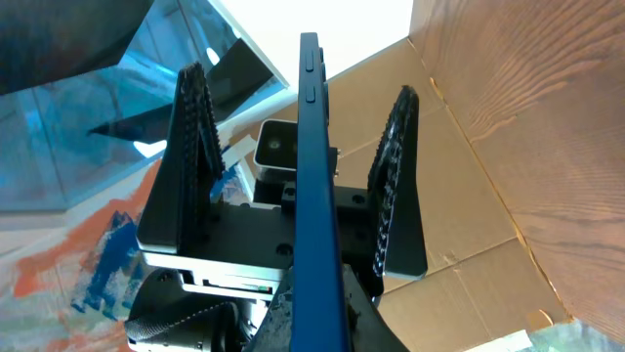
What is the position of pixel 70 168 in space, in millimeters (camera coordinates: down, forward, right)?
(-18, 935, -712)

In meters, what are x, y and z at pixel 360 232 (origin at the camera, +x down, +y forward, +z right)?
(0.031, 0.172, 0.028)

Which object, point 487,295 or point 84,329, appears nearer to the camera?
point 487,295

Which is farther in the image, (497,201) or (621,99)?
(497,201)

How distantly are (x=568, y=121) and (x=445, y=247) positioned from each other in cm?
49.2

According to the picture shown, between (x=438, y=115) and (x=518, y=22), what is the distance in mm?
446

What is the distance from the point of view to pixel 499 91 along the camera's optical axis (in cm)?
54.7

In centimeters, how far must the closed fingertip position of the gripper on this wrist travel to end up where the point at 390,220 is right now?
5.0

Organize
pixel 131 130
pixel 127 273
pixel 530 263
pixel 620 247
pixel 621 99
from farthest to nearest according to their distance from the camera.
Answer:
pixel 127 273 > pixel 131 130 > pixel 530 263 > pixel 620 247 > pixel 621 99

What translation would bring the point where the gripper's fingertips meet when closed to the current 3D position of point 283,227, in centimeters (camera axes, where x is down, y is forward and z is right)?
(-0.8, 6.8, -1.3)

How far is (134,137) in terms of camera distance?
0.902 metres

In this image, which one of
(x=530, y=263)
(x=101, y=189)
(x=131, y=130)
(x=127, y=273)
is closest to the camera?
(x=530, y=263)

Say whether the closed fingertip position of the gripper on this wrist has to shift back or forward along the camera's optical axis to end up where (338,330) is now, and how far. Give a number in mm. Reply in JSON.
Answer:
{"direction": "back", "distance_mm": 39}

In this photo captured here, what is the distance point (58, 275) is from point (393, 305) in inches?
42.04

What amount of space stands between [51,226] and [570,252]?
1434mm

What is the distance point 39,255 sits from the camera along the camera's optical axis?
1055 mm

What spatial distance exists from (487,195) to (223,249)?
833mm

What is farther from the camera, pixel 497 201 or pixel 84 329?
pixel 84 329

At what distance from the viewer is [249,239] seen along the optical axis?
151 millimetres

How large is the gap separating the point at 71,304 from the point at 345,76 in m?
1.122

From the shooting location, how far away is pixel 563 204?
0.518 meters

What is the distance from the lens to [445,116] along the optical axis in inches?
33.39

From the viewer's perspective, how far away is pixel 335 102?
92.3cm

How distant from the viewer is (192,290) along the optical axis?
0.488 ft

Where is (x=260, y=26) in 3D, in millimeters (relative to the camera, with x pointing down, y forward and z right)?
(-310, 664, -104)

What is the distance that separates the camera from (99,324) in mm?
983

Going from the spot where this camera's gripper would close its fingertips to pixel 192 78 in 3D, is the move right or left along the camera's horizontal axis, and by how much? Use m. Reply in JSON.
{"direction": "left", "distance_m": 0.049}
